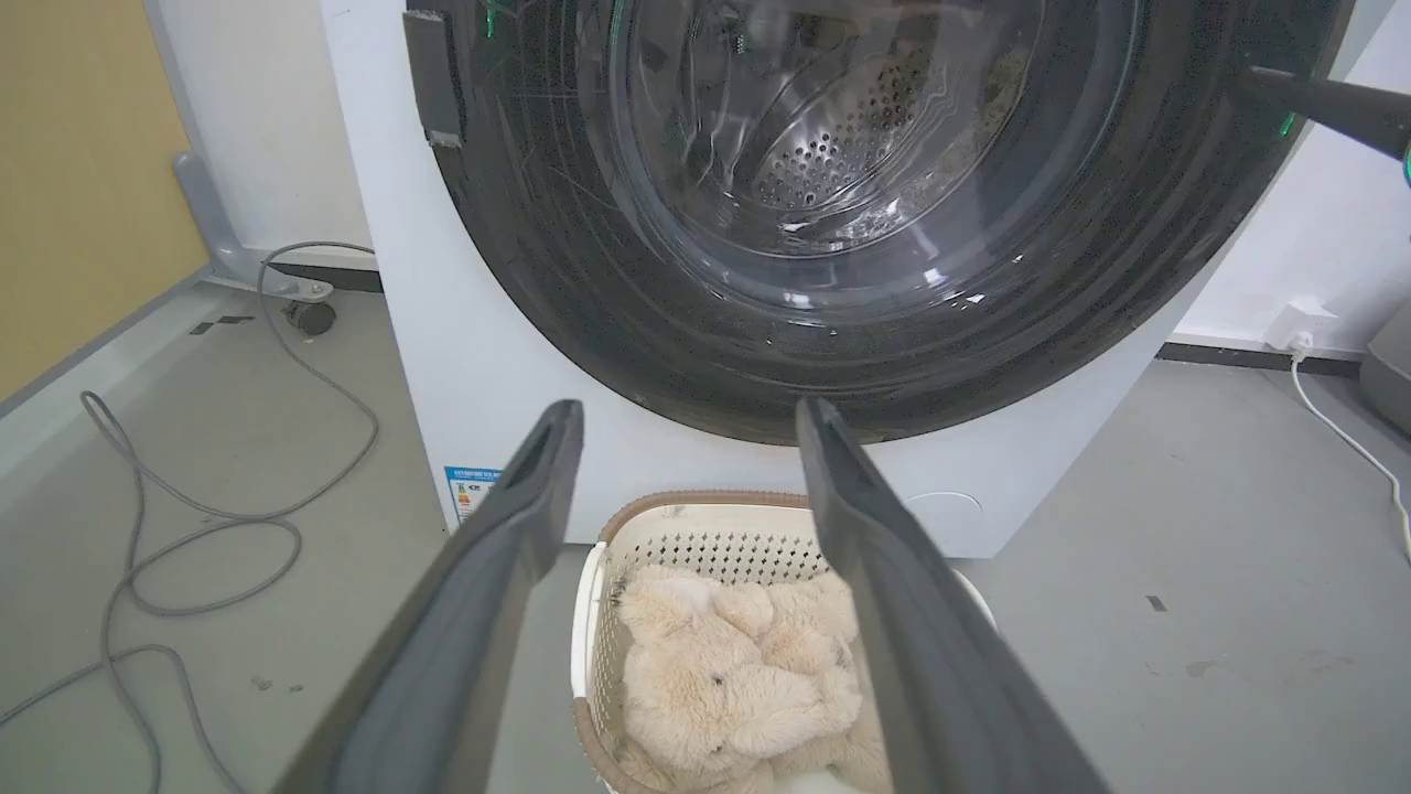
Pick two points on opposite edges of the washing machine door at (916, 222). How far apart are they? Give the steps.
Physical size ≈ 48.0 cm
Edges: (462, 222), (1240, 222)
Apparent size = 1240 - 462 = 778 px
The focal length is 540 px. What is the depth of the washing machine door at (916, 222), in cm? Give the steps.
Distance from the camera = focal length × physical size / apparent size = 540 × 48.0 / 778 = 33.3 cm
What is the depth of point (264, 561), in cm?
55.9
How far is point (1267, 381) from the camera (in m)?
1.08
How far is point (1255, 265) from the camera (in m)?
0.99
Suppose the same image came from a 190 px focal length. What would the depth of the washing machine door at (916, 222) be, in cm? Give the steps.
Distance from the camera = focal length × physical size / apparent size = 190 × 48.0 / 778 = 11.7 cm
